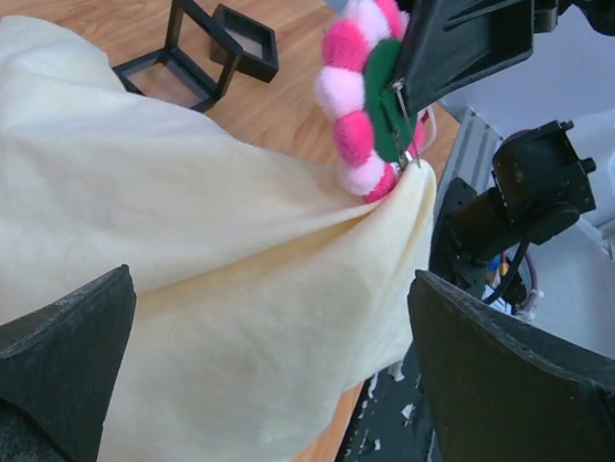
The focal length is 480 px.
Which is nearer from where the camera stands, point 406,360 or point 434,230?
point 406,360

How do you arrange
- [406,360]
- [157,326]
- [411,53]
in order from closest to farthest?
[411,53]
[157,326]
[406,360]

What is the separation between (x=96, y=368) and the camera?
0.11 metres

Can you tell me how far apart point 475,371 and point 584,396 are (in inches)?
1.40

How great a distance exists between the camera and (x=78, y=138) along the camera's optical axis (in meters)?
0.19

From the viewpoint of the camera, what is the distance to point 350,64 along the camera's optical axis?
0.14 metres

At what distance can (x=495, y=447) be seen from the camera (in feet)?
0.31

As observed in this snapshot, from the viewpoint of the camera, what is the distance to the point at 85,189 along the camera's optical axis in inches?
7.51

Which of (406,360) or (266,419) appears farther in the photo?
(406,360)

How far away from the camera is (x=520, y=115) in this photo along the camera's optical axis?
74.9 cm

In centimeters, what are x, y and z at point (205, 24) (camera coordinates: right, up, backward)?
(-8.1, 16.3, -36.9)

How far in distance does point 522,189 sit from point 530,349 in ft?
1.26

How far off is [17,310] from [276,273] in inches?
4.47

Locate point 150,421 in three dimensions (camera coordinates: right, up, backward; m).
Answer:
(-0.064, -0.078, -0.192)

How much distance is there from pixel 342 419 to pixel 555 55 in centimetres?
60.5

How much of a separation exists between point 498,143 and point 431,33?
642mm

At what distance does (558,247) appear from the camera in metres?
0.68

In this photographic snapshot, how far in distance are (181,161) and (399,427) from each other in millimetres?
277

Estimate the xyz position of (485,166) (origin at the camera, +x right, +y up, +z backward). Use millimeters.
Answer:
(249, 91, -686)

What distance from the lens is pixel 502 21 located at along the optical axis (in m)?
0.20

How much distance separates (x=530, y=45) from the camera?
19.9cm

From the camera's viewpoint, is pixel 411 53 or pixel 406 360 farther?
pixel 406 360

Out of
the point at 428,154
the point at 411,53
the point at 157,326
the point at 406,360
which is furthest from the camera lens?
the point at 428,154
